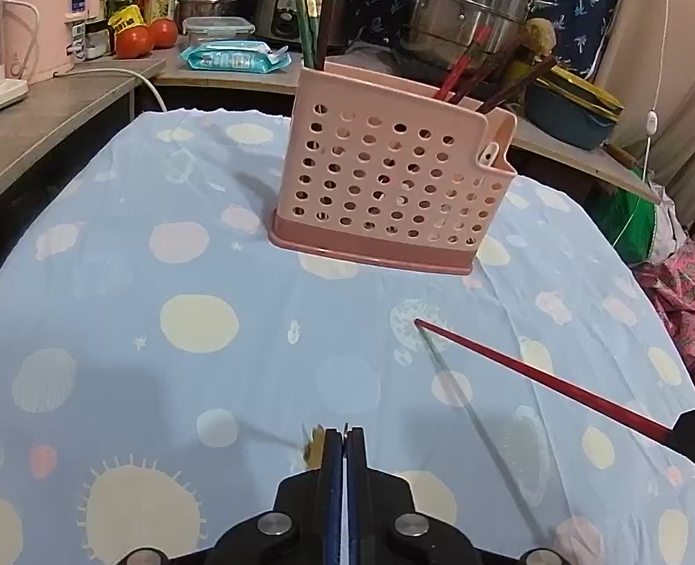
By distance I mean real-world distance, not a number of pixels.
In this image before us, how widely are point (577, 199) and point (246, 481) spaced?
990 millimetres

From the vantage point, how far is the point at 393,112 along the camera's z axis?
0.909 feet

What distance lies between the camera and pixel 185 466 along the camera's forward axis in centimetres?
19.5

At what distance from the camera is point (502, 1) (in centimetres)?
72.5

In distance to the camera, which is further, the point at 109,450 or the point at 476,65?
the point at 476,65

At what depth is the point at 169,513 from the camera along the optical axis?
17.4 cm

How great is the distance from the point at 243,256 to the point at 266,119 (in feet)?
1.02

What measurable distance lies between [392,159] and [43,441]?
294 mm

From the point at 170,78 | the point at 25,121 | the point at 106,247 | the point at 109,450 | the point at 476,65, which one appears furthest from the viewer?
the point at 476,65

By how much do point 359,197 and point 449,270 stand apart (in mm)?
110

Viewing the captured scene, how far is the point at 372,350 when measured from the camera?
0.931ft

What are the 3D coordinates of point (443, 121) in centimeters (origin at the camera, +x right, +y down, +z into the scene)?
(6.8, -11.6, 28.3)

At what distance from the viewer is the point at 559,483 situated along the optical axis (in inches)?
9.12

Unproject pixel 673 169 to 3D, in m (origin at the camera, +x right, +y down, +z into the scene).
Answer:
(1.116, -0.427, 1.107)

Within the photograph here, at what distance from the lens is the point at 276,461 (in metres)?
0.21

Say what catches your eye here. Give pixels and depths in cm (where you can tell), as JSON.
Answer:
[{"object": "chopstick", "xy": [537, 372]}, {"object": "light blue cloth", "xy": [206, 324], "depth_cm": 26.9}, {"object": "fork", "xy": [316, 441]}]

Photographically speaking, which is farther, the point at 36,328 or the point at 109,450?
the point at 36,328

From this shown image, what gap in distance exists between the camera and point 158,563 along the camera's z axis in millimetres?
58
